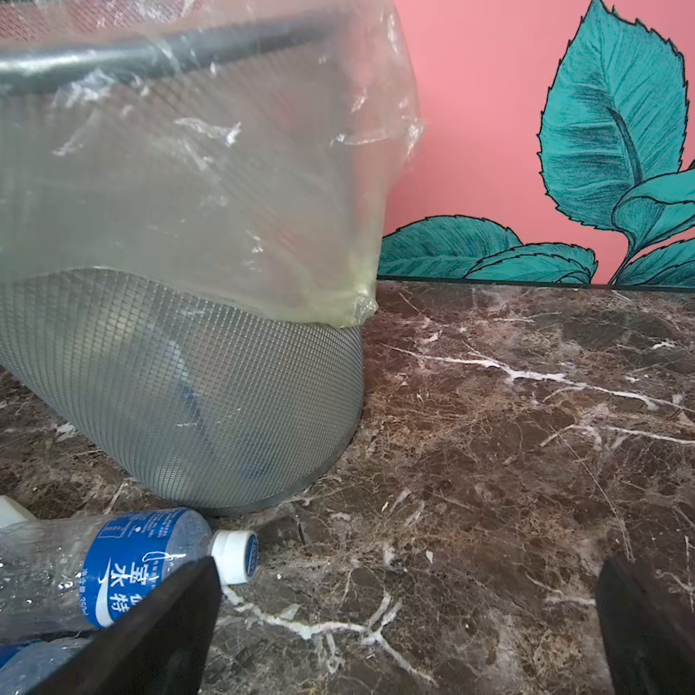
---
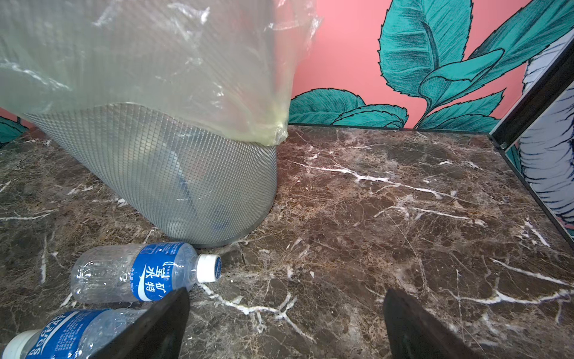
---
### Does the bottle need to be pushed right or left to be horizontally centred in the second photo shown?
Right

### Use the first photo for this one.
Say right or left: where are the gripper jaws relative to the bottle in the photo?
Right

